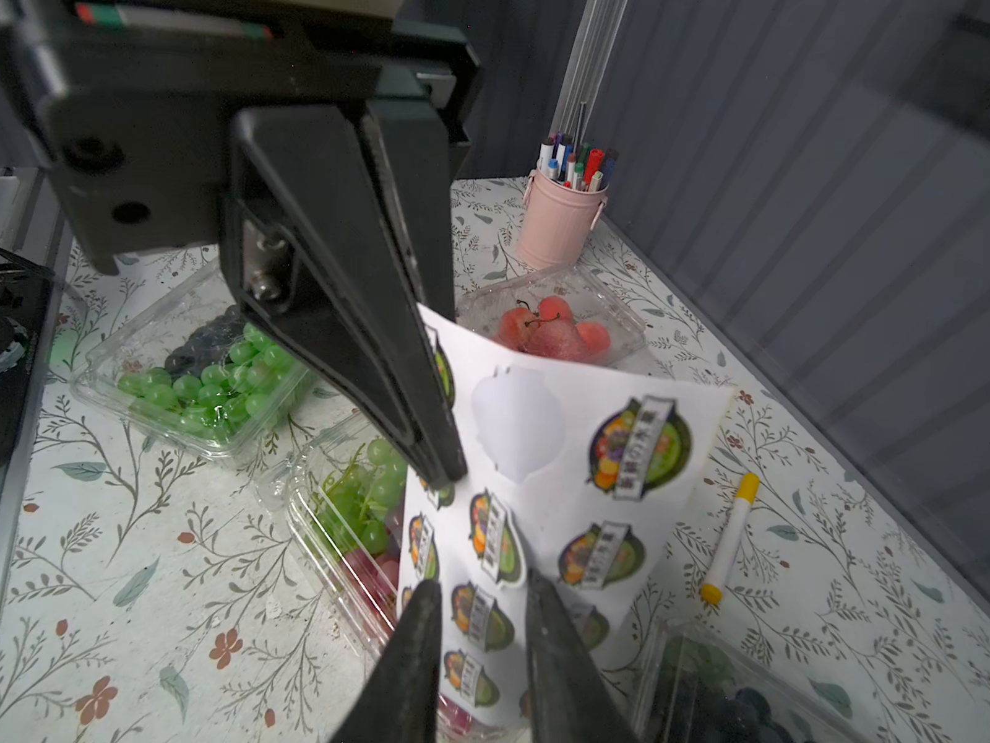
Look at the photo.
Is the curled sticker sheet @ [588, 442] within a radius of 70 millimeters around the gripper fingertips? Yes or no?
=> yes
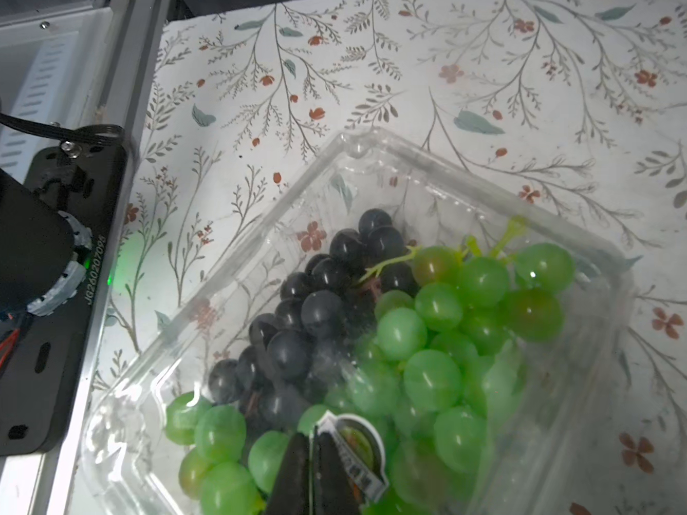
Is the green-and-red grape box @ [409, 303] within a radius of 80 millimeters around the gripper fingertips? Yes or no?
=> yes
